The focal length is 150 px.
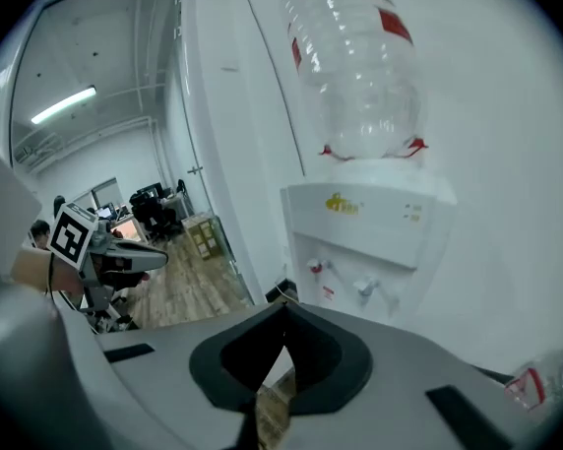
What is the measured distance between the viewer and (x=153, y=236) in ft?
9.875

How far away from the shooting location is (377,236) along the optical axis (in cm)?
19.1

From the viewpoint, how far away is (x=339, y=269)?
320 mm

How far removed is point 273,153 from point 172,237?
10.708ft

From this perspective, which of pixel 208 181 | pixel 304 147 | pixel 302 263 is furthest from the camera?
pixel 208 181

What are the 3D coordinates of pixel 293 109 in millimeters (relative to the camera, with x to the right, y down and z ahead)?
(46, -446, 495)

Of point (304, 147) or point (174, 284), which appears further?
point (174, 284)

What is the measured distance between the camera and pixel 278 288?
3.411ft

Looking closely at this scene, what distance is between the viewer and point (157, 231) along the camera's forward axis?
280.5cm

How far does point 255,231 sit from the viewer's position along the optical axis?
2.764ft

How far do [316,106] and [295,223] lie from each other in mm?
429

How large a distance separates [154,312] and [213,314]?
0.710 metres

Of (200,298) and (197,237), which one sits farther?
(197,237)

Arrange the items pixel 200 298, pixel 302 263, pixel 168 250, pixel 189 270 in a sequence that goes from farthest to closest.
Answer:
pixel 168 250, pixel 189 270, pixel 200 298, pixel 302 263

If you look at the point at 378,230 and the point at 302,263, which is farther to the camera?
the point at 302,263

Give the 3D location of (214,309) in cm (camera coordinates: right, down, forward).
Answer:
(-54.5, 67.6, 103.6)

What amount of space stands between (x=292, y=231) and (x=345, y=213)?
15.1 cm

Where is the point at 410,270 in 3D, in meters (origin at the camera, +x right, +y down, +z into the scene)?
(0.198, 0.068, 0.178)

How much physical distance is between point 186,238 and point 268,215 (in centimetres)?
249.5

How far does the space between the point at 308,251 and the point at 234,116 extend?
2.337ft

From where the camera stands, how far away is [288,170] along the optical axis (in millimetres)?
650

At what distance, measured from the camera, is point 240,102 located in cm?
61.6

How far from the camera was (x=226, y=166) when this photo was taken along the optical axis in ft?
2.180
